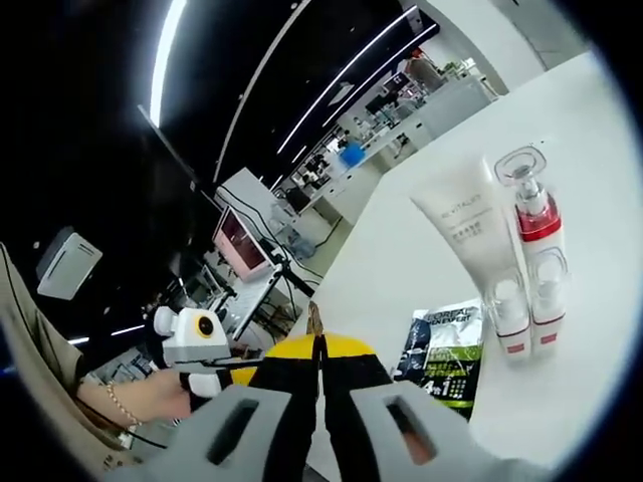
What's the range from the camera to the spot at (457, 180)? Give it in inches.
4.2in

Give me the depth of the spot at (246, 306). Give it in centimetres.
56.7cm

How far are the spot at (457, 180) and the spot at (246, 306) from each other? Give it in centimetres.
59.5cm

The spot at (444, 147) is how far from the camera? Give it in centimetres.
66.6cm

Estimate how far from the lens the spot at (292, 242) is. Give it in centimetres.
397.7cm

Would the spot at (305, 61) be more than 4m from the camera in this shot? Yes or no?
no

